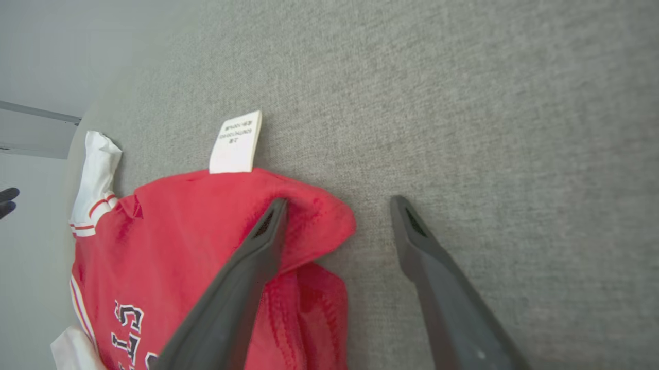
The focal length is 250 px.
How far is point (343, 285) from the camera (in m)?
0.105
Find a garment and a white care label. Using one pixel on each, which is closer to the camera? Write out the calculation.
Garment: at (158, 238), depth ≈ 16.6 cm
White care label: at (234, 148), depth ≈ 12.9 cm
Depths: 12.9 < 16.6
Closer to the camera: white care label
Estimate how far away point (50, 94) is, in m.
0.839
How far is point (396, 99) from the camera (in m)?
0.100
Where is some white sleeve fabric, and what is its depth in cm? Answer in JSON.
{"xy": [97, 201], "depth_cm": 24.2}
